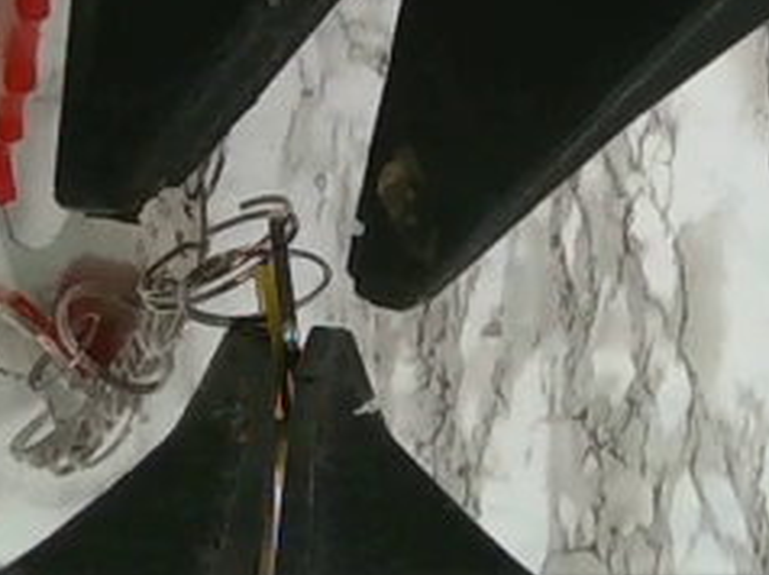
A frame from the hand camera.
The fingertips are one hundred seventy-six millimetres off the table.
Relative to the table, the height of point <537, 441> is zero millimetres.
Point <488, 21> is one hundred sixty-nine millimetres above the table.
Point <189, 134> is one hundred eighty-eight millimetres above the table.
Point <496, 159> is one hundred seventy-four millimetres above the table.
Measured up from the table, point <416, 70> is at one hundred sixty millimetres.
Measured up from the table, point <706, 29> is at one hundred ninety-three millimetres.
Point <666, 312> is zero millimetres above the table.
